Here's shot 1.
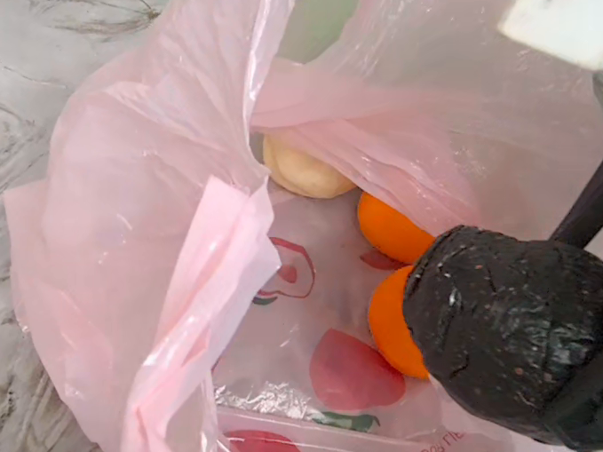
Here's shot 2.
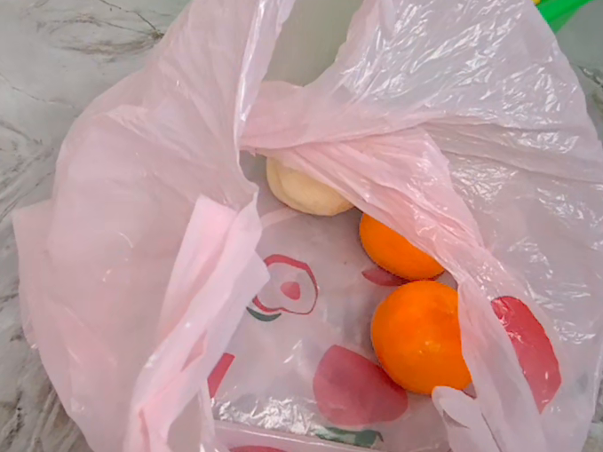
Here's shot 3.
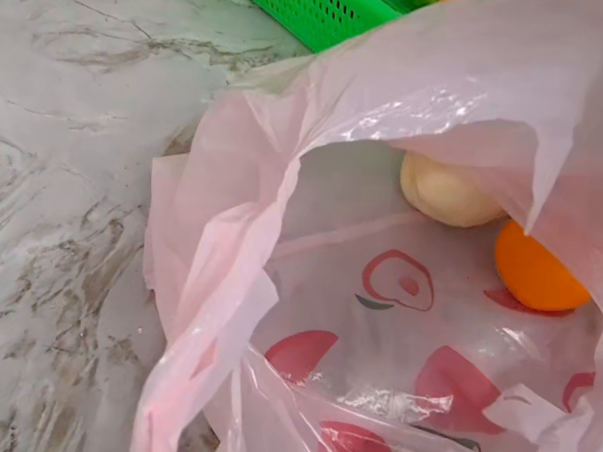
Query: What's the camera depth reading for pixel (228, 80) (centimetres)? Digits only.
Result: 51
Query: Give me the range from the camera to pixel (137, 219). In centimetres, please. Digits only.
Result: 41
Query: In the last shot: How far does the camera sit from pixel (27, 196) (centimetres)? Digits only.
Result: 40
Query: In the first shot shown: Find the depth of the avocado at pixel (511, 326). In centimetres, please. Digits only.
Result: 20
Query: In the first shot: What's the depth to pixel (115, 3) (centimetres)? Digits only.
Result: 52
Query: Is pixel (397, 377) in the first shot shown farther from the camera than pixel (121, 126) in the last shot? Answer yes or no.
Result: No.
